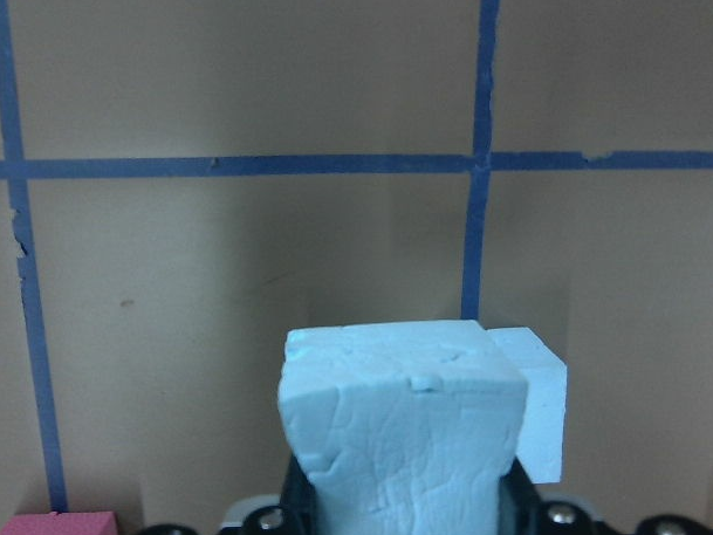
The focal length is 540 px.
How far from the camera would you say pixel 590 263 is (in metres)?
0.295

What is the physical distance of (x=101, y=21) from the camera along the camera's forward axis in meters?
0.258

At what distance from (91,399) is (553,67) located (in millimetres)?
303

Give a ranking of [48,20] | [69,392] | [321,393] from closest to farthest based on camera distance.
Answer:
[321,393] < [48,20] < [69,392]

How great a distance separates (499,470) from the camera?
0.436 feet

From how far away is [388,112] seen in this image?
0.273m

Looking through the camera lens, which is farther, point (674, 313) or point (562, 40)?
point (674, 313)

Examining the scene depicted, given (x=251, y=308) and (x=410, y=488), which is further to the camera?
(x=251, y=308)

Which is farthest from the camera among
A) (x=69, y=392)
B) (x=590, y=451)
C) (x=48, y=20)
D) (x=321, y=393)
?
(x=590, y=451)

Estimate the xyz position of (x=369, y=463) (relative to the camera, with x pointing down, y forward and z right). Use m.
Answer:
(0.047, 0.131, 0.003)

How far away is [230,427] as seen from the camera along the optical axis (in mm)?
308

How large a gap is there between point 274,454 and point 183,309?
9.9cm

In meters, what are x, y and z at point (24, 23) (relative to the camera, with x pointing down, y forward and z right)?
(-0.116, 0.257, -0.158)

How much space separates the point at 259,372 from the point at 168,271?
0.074 m

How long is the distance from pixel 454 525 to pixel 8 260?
10.31 inches

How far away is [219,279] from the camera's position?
0.948 feet

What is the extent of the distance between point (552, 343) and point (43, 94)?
0.295 meters

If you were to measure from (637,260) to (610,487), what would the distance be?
0.141 metres

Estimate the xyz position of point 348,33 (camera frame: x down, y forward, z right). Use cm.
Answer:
(-11.4, 26.4, -0.4)

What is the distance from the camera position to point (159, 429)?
307mm

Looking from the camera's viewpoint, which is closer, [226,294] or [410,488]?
[410,488]

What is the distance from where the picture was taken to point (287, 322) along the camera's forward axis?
0.296 meters

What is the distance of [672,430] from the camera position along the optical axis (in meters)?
0.319
